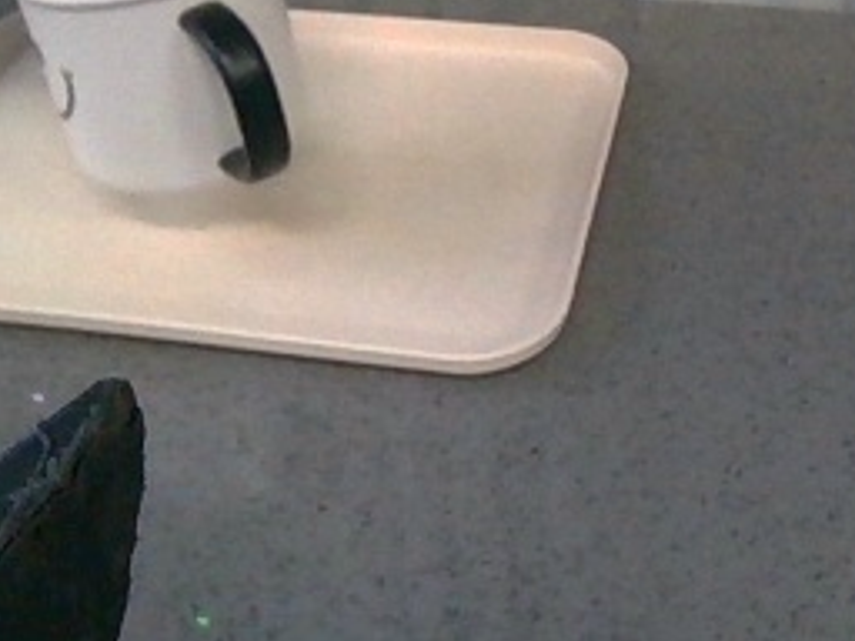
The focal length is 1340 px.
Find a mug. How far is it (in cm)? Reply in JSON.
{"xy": [172, 71], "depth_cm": 46.6}
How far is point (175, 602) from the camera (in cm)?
37.2
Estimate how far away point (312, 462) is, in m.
0.417
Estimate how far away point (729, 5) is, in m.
0.679
